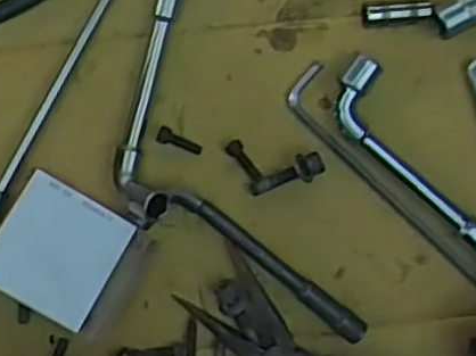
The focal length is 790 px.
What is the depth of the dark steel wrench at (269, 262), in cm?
44.8
